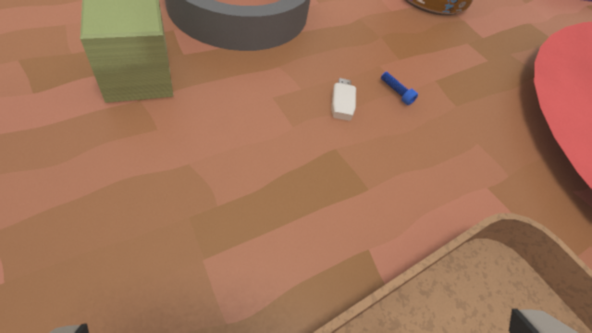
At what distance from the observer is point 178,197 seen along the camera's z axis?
0.537 feet

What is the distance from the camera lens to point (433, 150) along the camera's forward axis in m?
0.203

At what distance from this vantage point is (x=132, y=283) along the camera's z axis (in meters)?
0.140

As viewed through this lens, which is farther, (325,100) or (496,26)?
(496,26)

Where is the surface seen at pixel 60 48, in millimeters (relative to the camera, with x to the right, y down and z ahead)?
(-133, -67, 206)

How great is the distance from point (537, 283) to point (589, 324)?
0.90 inches

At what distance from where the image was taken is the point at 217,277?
14.6 centimetres

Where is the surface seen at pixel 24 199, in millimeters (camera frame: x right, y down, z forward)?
(-114, 14, 153)

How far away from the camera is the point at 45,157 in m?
0.165

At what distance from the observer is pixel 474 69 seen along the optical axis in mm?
253

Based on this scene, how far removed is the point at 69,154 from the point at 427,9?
0.262 meters

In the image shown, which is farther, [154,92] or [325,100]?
[325,100]

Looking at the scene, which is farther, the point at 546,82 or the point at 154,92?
the point at 546,82

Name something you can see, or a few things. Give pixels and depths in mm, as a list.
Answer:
- plug (343, 100): 206 mm
- block (127, 48): 165 mm
- bolt (400, 89): 220 mm

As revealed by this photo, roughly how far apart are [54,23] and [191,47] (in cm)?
8.1

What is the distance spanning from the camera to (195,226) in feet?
0.515

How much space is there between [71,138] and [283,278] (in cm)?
12.0

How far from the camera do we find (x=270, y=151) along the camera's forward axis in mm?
186
